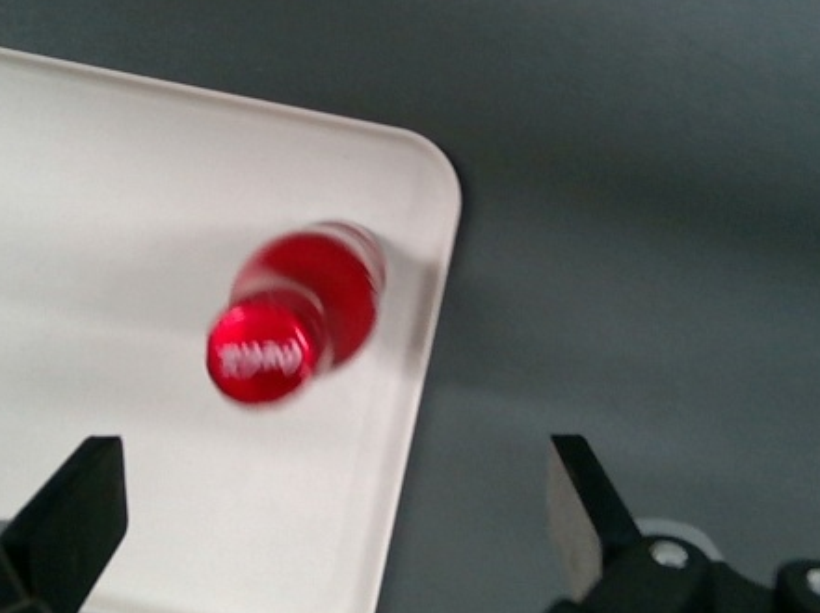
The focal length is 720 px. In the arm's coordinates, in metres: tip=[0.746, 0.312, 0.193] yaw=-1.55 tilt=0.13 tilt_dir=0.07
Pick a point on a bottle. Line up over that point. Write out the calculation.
Bottle: at (300, 313)
Spot straight below the gripper: (344, 375)
Offset right in the picture ≈ -0.007 m
Offset up in the picture ≈ 0.026 m
Picture right, in the arm's axes = (cos(yaw), sin(yaw)) = (cos(-1.55), sin(-1.55)) = (0.021, -1.000)
Picture up, in the arm's axes = (-sin(yaw), cos(yaw)) = (1.000, 0.021)
Move = offset right × picture right + offset up × picture up = -0.007 × (0.021, -1.000) + 0.026 × (1.000, 0.021) = (0.026, 0.008) m
New position = tip + move = (0.746, 0.312) + (0.026, 0.008) = (0.772, 0.320) m
Distance to move = √(0.026² + 0.008²) = 0.027 m
Lined up to begin with (within 0.02 m)? 0.027 ≥ 0.02, so no
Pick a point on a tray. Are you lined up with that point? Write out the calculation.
Tray: at (12, 234)
Spot straight below the gripper: (344, 375)
Offset right in the picture ≈ -0.173 m
Offset up in the picture ≈ 0.042 m
Picture right, in the arm's axes = (cos(yaw), sin(yaw)) = (cos(-1.55), sin(-1.55)) = (0.021, -1.000)
Picture up, in the arm's axes = (-sin(yaw), cos(yaw)) = (1.000, 0.021)
Move = offset right × picture right + offset up × picture up = -0.173 × (0.021, -1.000) + 0.042 × (1.000, 0.021) = (0.038, 0.174) m
New position = tip + move = (0.746, 0.312) + (0.038, 0.174) = (0.784, 0.486) m
Distance to move = √(0.038² + 0.174²) = 0.178 m
Lined up (within 0.02 m)? 0.178 ≥ 0.02, so no
